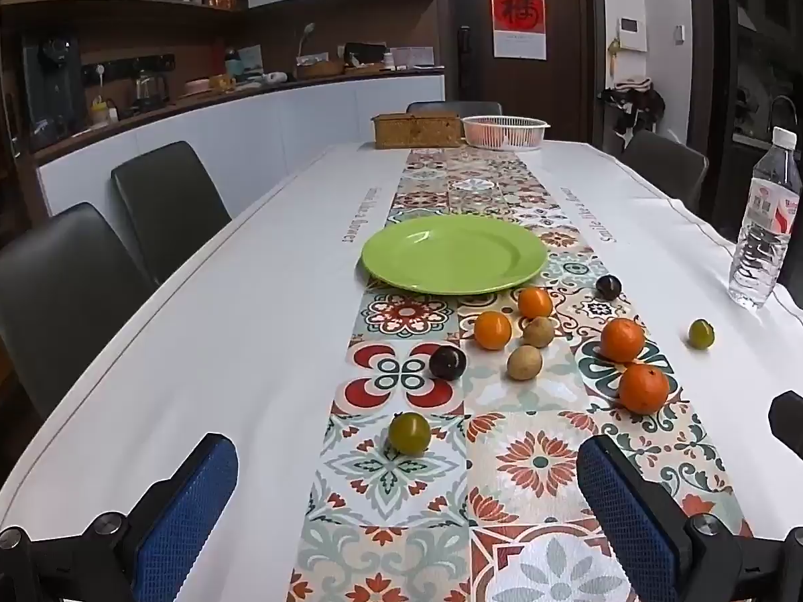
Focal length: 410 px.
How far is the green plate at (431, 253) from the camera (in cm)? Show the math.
Real size ≈ 21.8 cm
Opposite edges: (362, 254), (546, 254)
Size in the image = 546 − 362 = 184 px
Distance from the camera = focal length × real size ÷ size in the image = 410 × 21.8 ÷ 184 = 48.6 cm
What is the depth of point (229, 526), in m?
0.220
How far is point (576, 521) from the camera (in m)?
0.211
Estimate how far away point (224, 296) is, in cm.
46.7
